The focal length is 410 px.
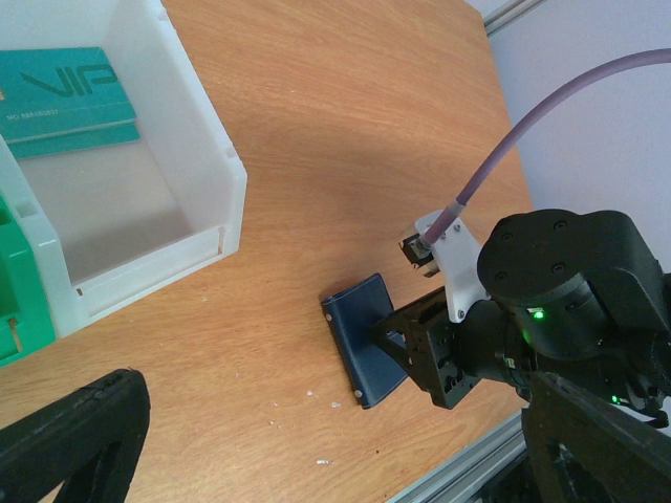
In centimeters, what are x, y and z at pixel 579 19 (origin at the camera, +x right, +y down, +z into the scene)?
(44.0, -40.8, 72.4)

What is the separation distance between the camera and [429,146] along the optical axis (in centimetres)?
55.9

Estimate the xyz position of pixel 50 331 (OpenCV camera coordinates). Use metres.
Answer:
(-0.141, 0.042, 0.204)

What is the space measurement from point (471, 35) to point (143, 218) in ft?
2.347

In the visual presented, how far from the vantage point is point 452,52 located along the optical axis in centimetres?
68.4

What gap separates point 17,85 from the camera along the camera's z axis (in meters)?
0.246

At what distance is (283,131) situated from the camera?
0.391 m

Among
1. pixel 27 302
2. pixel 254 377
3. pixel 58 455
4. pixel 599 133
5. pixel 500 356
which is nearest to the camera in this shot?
pixel 58 455

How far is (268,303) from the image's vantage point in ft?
1.098

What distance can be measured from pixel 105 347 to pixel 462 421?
386mm

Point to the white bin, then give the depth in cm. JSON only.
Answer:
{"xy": [199, 136], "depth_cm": 25.6}

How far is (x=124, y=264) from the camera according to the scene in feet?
0.747

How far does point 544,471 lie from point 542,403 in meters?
0.014

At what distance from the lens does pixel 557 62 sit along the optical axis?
75.2cm

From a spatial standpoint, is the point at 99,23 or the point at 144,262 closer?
the point at 144,262

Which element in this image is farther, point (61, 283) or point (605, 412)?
point (61, 283)

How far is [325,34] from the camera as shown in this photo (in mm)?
469

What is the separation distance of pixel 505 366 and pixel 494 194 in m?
0.452
